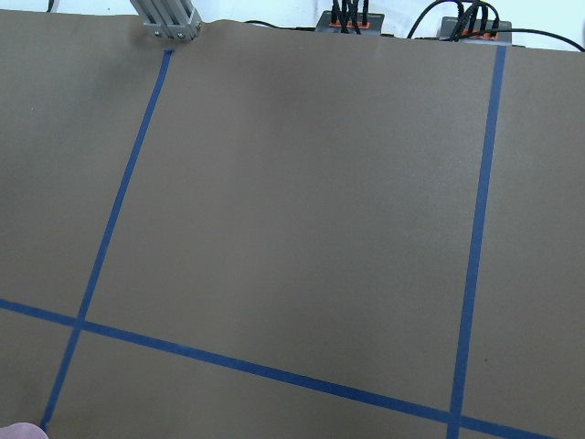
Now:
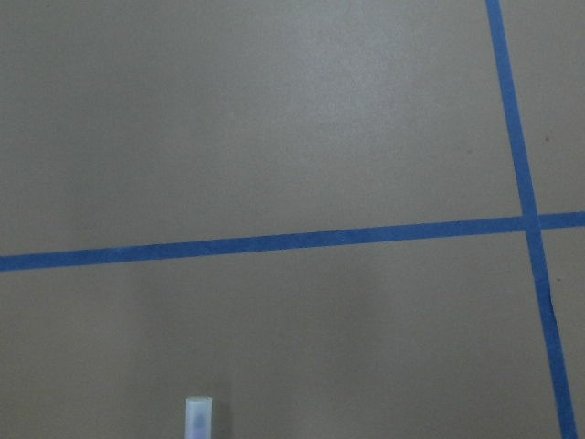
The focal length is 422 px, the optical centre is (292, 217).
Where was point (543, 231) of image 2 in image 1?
[461, 429]
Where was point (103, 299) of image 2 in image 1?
[163, 374]
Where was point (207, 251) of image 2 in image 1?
[230, 364]
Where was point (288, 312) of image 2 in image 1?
[267, 423]
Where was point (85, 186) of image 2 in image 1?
[173, 298]
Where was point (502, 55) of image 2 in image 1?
[470, 286]
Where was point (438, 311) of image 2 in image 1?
out of view
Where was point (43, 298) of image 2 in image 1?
[130, 361]
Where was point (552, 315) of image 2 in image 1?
out of view
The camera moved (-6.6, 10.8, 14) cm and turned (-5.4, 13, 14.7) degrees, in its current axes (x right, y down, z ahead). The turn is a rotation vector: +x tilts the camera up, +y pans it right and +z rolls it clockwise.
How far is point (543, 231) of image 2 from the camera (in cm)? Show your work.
Match in image 1: (461, 429)
Lens distortion: small
With the camera's turn undone = (461, 429) rotated by (5.4, -13, -14.7) degrees = (392, 336)
Disparity in x = 392 − 543 = -151 px
Pixels from centre = 392 − 292 = 100 px
Depth = (focal length × move right − pixels from centre × move ahead) ÷ disparity = (422 × (-6.6) − 100 × 14) ÷ (-151) = (-2785.2 − 1400) ÷ (-151) = -4185.2 ÷ (-151) = 27.7 cm
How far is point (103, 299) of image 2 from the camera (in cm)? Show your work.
Match in image 1: (163, 374)
Lens distortion: small
With the camera's turn undone = (163, 374) rotated by (5.4, -13, -14.7) degrees = (100, 383)
Disparity in y = 383 − 299 = 84 px
Pixels from centre = 383 − 217 = 166 px
Depth = (focal length × move down − pixels from centre × move ahead) ÷ disparity = (422 × 10.8 − 166 × 14) ÷ 84 = (4557.6 − 2324) ÷ 84 = 2233.6 ÷ 84 = 26.6 cm
